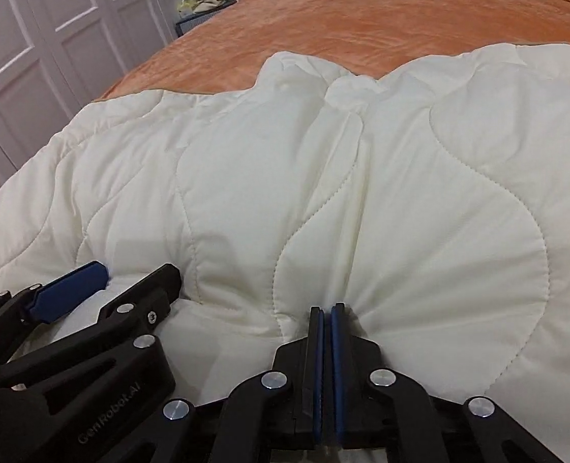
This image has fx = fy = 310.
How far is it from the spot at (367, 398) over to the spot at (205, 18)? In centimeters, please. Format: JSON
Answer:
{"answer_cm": 194.1}
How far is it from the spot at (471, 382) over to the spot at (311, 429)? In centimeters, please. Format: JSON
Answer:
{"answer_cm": 5.3}
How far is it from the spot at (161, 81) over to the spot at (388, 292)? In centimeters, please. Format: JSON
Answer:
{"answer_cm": 52.8}
